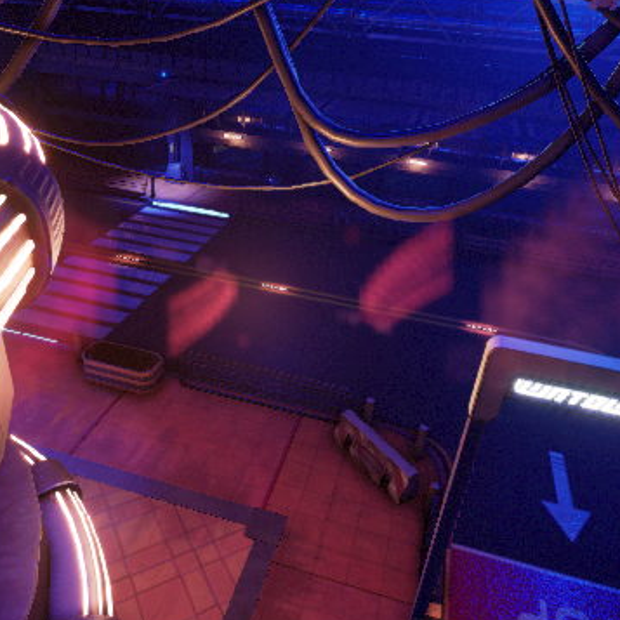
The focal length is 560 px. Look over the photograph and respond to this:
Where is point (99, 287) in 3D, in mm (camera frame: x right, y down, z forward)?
(-8075, -887, 20924)

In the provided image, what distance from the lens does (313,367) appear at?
1781 centimetres

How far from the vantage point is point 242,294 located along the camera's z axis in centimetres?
2142

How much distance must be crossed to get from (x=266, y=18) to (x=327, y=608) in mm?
10241

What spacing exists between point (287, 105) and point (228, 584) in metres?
20.0

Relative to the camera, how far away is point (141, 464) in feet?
44.2

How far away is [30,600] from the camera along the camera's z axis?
199 inches

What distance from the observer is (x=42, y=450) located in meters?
13.5

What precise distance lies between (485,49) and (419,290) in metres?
11.8

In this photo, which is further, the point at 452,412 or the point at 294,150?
the point at 294,150

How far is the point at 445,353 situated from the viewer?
19159 mm

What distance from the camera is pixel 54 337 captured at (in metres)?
17.9

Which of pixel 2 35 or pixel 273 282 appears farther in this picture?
pixel 2 35

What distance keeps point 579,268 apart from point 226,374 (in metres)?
17.5

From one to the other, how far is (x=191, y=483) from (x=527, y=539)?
7790mm

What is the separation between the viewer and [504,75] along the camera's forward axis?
25.7 metres

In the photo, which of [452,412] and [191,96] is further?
[191,96]

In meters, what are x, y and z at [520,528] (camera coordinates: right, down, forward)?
(4.82, 5.04, 13.19)

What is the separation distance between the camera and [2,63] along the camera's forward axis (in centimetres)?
2981

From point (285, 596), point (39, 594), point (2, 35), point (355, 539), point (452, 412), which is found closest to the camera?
point (39, 594)

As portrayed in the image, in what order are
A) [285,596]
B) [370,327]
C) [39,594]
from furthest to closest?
[370,327] > [285,596] > [39,594]

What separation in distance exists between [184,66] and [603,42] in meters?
27.0

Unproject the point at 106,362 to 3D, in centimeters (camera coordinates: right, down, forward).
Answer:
(-574, 144, 1545)
